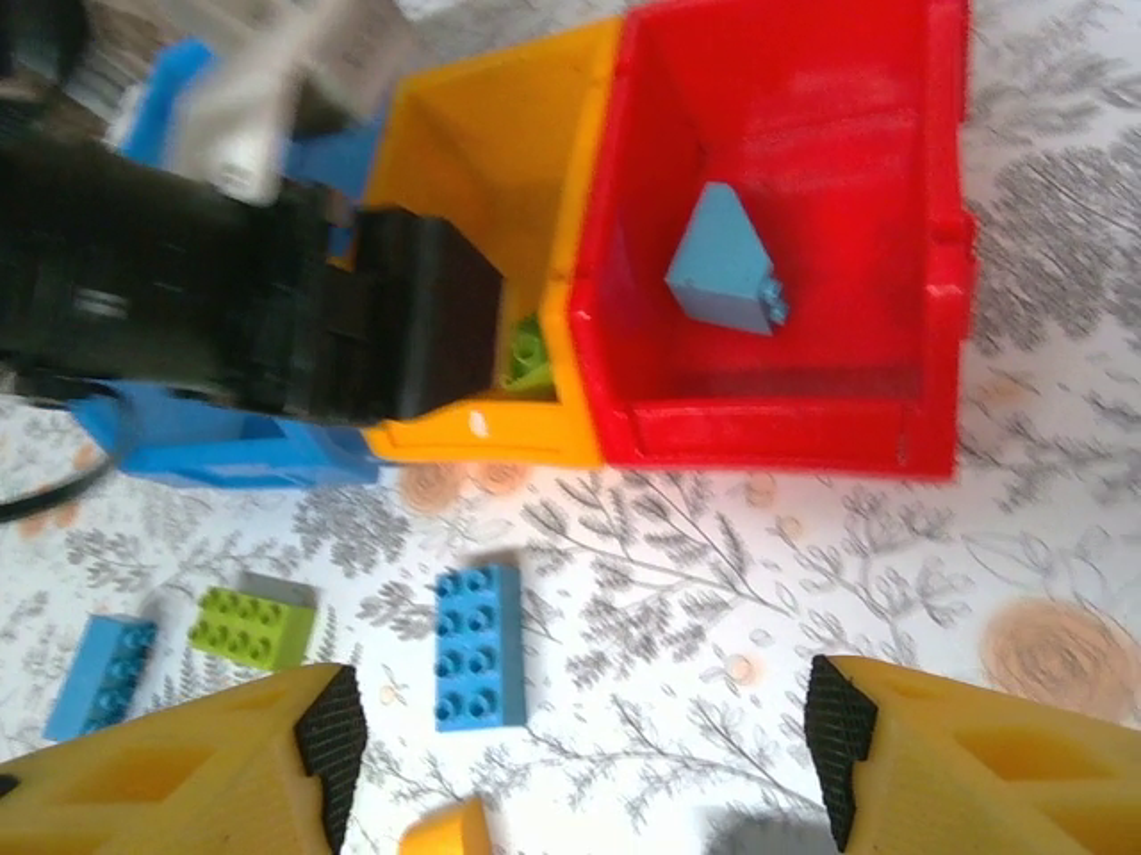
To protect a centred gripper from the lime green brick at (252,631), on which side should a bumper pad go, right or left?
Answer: Left.
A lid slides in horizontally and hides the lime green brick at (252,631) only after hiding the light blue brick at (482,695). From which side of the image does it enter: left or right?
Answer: Right.
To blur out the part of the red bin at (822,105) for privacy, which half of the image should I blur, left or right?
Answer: Right.
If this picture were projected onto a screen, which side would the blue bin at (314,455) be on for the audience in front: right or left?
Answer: Left.
